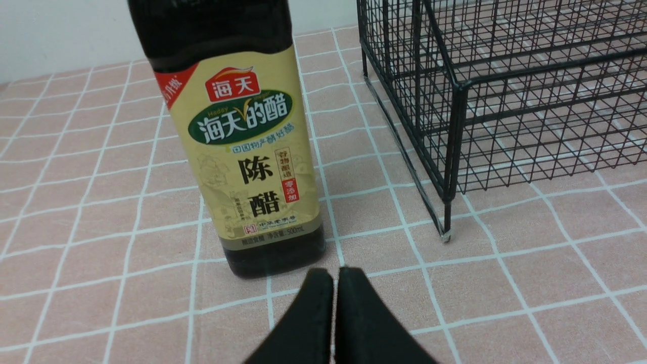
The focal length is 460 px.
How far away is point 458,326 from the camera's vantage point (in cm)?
25.1

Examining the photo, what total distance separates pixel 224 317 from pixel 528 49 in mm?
408

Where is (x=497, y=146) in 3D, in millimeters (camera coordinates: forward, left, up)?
(365, -137, 33)

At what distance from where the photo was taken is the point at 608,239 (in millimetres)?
288

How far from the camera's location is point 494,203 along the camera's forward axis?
0.319 meters

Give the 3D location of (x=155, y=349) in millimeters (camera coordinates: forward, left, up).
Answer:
(259, 96, -91)

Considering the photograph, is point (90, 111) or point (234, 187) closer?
point (234, 187)

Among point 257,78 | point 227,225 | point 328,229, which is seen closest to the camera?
point 257,78

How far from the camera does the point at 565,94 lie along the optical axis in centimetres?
41.5

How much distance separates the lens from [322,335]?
0.083m

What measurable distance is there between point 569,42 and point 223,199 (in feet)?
1.406

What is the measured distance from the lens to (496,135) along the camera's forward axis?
14.06 inches

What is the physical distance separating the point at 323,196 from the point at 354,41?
0.272 meters

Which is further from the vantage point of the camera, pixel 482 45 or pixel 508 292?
pixel 482 45

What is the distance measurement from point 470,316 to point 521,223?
0.085 metres

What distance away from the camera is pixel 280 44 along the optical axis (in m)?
0.190

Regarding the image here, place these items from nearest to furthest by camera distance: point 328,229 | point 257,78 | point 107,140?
point 257,78 < point 328,229 < point 107,140

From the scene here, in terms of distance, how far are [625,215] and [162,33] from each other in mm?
298

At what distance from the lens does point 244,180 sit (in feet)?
0.761

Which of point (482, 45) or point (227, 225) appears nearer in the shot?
point (227, 225)

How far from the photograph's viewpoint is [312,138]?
40.3cm

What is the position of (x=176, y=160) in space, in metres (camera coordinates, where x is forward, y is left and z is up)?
(0.397, 0.129, 0.024)

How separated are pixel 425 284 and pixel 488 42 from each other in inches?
13.06
